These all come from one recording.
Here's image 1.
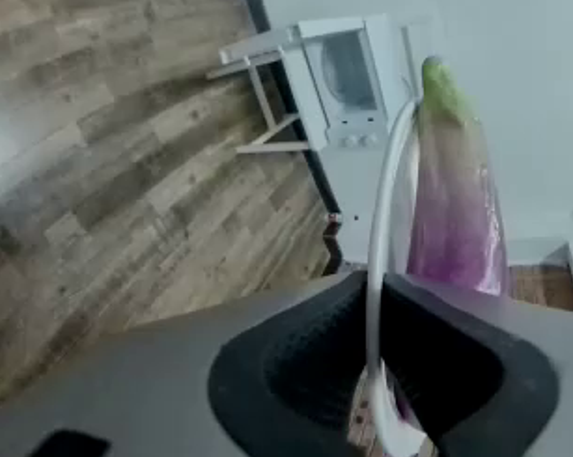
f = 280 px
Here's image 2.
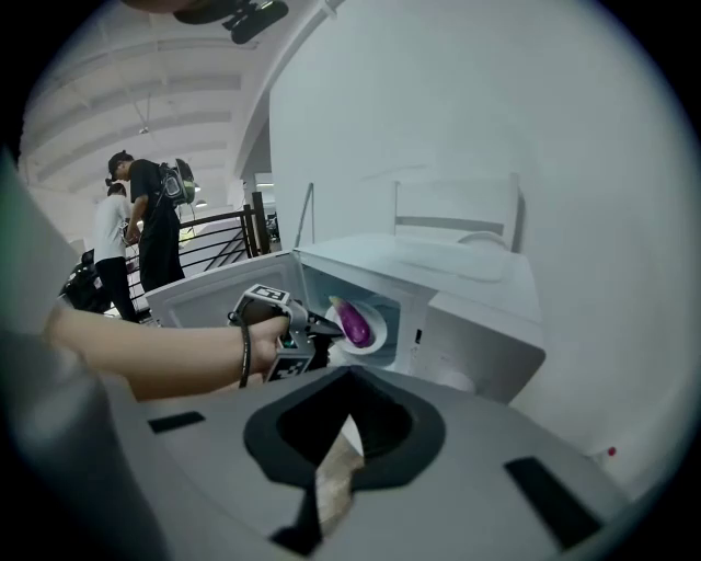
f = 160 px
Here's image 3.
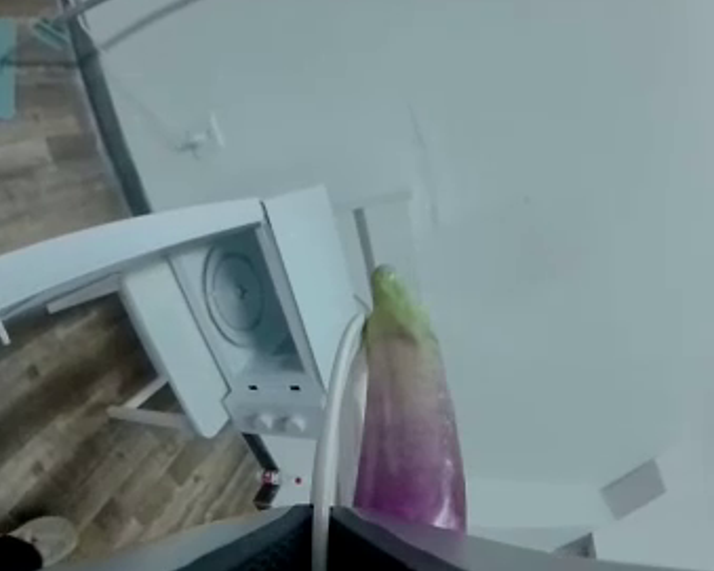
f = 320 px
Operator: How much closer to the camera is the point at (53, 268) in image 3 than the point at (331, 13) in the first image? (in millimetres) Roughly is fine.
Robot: 776 millimetres
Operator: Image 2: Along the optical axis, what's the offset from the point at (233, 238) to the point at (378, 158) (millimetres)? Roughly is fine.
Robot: -1783 millimetres
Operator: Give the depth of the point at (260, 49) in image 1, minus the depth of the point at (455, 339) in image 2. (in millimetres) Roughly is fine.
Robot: 401 millimetres
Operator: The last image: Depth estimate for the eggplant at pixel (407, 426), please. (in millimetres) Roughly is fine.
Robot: 111 millimetres
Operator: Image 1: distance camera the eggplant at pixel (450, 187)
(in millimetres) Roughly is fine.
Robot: 103 millimetres
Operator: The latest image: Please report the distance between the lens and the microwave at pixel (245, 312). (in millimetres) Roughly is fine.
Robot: 674 millimetres
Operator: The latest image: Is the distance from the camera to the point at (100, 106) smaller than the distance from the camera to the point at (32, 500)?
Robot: no
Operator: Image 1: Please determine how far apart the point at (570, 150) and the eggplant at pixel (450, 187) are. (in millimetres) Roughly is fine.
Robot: 1369 millimetres
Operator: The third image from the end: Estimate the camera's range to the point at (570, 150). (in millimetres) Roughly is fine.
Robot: 803 millimetres
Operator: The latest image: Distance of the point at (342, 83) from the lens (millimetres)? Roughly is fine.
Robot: 669 millimetres
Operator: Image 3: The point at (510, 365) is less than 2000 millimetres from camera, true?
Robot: yes
